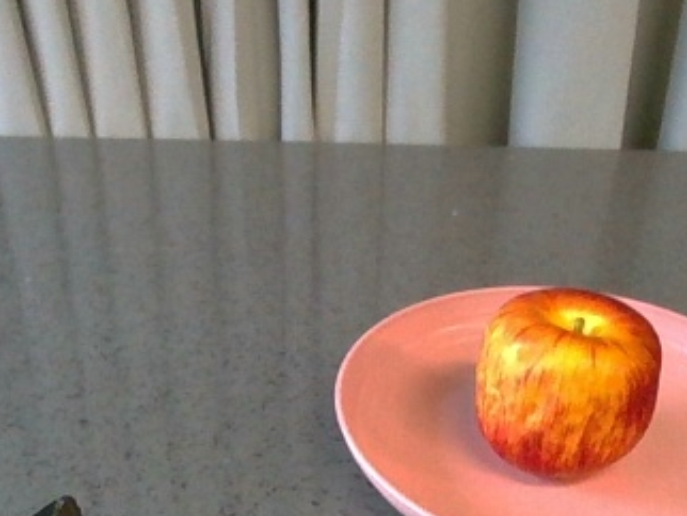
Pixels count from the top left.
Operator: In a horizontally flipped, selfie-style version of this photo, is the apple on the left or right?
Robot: left
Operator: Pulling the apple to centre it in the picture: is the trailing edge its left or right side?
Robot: right
